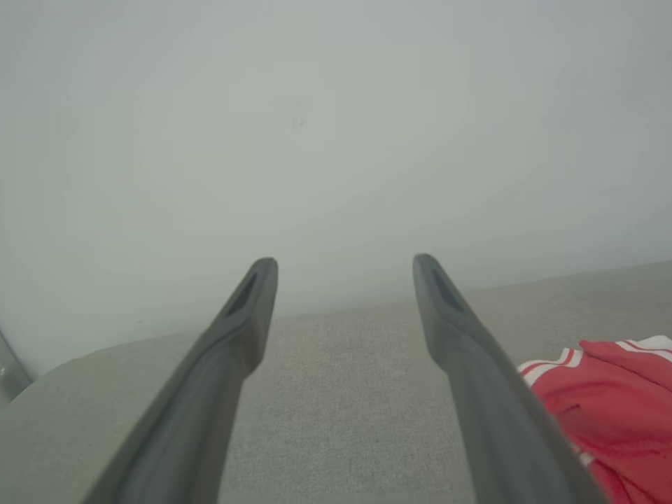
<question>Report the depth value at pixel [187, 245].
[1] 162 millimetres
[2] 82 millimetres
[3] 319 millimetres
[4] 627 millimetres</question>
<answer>4</answer>
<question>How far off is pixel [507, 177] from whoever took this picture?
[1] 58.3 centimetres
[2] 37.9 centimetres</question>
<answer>1</answer>
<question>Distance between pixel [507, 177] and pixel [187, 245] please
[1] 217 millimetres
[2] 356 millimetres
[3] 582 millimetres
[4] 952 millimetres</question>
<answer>3</answer>
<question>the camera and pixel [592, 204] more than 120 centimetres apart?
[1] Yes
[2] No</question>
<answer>2</answer>
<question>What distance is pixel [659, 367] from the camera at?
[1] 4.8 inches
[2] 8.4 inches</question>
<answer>2</answer>
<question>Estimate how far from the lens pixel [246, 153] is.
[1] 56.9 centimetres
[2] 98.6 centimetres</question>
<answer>1</answer>
